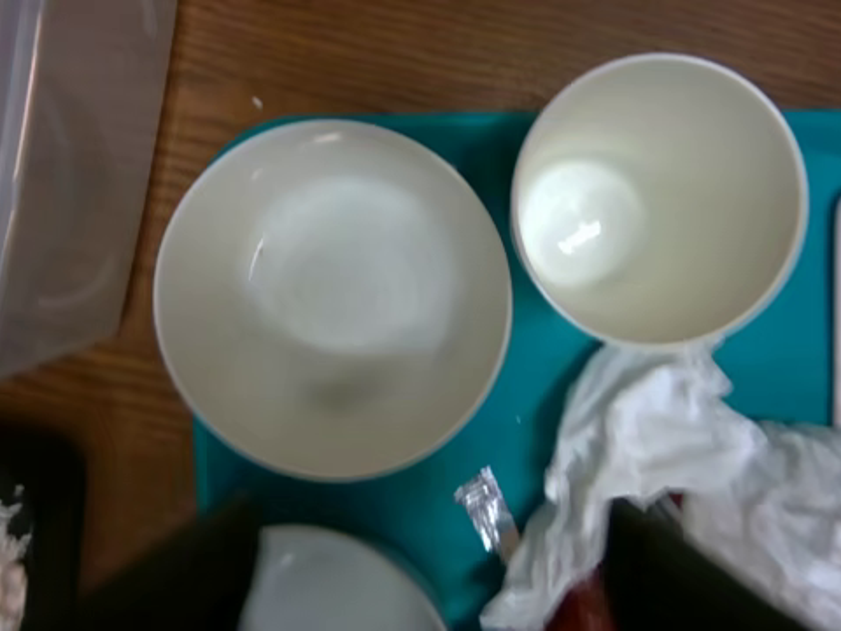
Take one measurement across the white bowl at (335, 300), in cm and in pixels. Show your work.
Actual size ≈ 12.1 cm
Edge pixels: (188, 191), (475, 406)
Size in pixels = √((475 - 188)² + (406 - 191)²) = 359 px
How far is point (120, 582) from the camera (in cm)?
6.2
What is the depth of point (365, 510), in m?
0.245
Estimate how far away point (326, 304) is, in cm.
23.3
